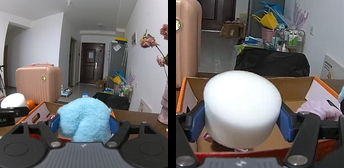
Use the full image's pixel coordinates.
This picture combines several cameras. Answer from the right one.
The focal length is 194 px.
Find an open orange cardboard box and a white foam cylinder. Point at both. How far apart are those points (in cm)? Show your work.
Open orange cardboard box: pixel (297, 82), depth ≈ 47.3 cm
White foam cylinder: pixel (241, 106), depth ≈ 12.0 cm
Difference in the image plane ≈ 14.5 cm
Depth difference = 47.3 − 12.0 = 35.3 cm
Total distance = √(difference in the image plane² + depth difference²) = √(14.5² + 35.3²) = 38.2 cm
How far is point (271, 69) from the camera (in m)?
1.287
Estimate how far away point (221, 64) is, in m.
2.912
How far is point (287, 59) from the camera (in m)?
1.262
